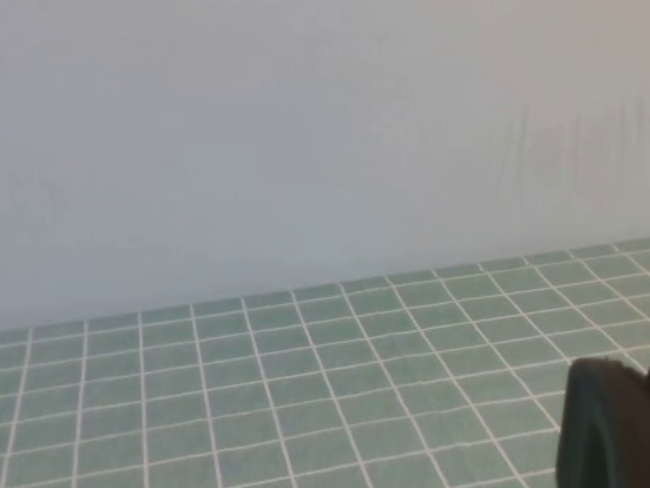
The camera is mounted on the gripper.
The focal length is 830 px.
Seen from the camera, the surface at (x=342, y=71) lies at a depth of 74.8 centimeters.
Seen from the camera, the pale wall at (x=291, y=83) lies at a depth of 74.3 centimeters.
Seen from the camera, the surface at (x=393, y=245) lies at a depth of 84.2 centimeters.
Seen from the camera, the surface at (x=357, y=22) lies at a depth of 73.1 centimeters.
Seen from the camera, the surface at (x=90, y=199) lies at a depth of 75.1 centimeters.
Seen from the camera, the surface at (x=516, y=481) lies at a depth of 54.9 centimeters.
